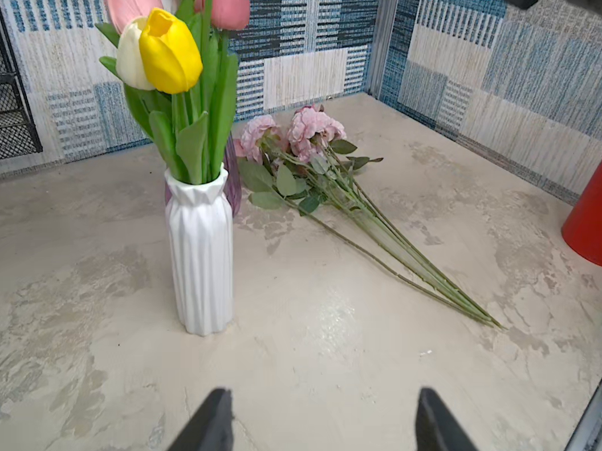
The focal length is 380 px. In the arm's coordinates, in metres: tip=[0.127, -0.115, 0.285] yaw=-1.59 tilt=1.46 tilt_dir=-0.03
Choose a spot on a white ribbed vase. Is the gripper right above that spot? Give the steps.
White ribbed vase: at (200, 250)
Going straight down, the gripper lands: below the image
Gap right in the image ≈ -0.098 m
Gap up in the image ≈ 0.210 m
Image right, in the arm's axes = (cos(yaw), sin(yaw)) = (cos(-1.59), sin(-1.59)) = (-0.019, -1.000)
Image up, in the arm's axes = (-sin(yaw), cos(yaw)) = (1.000, -0.019)
Move = gap right × image right + gap up × image up = -0.098 × (-0.019, -1.000) + 0.210 × (1.000, -0.019) = (0.212, 0.094) m
Goal = tip + move = (0.127, -0.115) + (0.212, 0.094) = (0.339, -0.021) m
Distance to move = √(0.212² + 0.094²) = 0.232 m
Lined up (within 0.02 m)? 0.232 ≥ 0.02, so no
